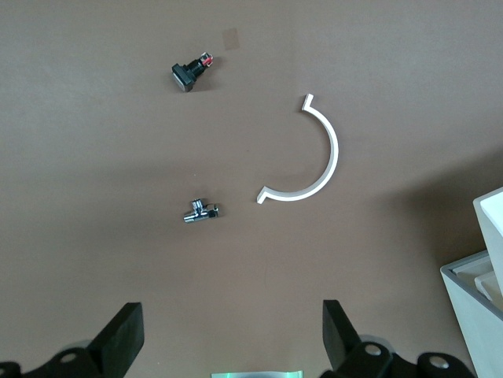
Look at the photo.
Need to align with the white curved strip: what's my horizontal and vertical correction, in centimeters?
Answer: right 3.0, up 3.0
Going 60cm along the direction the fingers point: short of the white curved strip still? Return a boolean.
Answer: false
